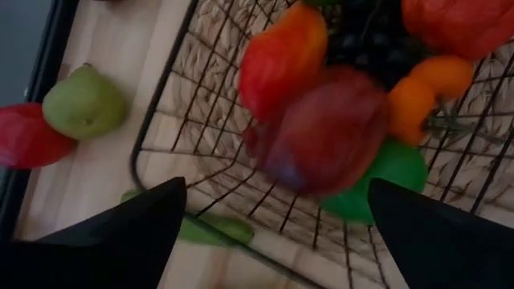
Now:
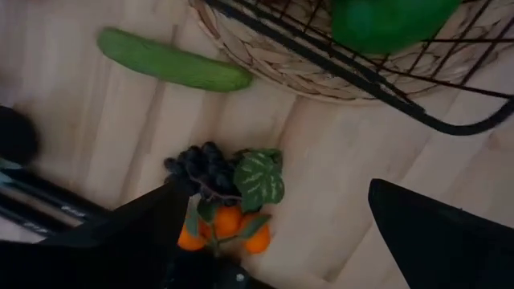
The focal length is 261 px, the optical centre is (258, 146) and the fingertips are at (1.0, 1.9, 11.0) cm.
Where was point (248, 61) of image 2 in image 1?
[247, 217]
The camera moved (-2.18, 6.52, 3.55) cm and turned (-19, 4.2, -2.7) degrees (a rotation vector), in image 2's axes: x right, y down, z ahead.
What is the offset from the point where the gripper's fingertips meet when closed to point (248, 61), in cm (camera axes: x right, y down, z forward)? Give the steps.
Match in image 1: (247, 217)
Lens distortion: small
Without the rotation = (247, 217) rotated by (19, -4.2, 2.7) degrees = (227, 128)
Disparity in y = 128 - 61 = 67 px
Pixels from centre = 128 - 146 = -18 px
Depth = (focal length * move down - pixels from centre * move ahead) / disparity = (261 * 6.52 - (-18) * 3.55) / 67 = (1701.72 - (-63.9)) / 67 = 1765.62 / 67 = 26.4 cm
Right of the camera = (x - centre x) * depth / focal length = (248 - 258) * 26.4 / 261 = -1.0 cm
Down from the camera = (y - centre y) * depth / focal length = (61 - 146) * 26.4 / 261 = -8.6 cm
Offset = (right, down, depth) - fingertips = (-1.0, -8.6, 26.4) - (1.0, 1.9, 11.0) = (-2.0, -10.5, 15.4) cm
Would the fingertips close on that exact spot? no
